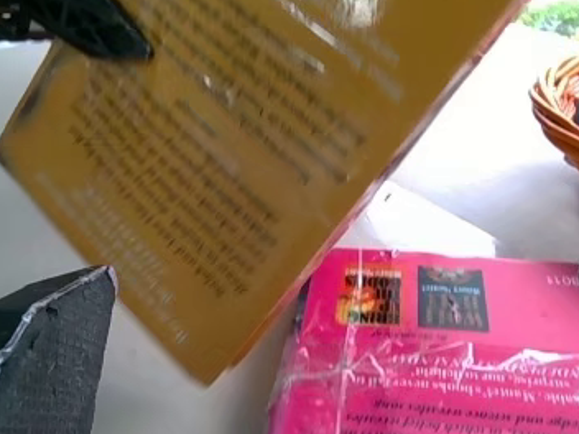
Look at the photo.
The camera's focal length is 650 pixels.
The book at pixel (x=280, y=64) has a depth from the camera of 21.9 centimetres.
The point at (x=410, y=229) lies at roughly 38.0 centimetres from the camera.
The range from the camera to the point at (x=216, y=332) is 24.3 centimetres.
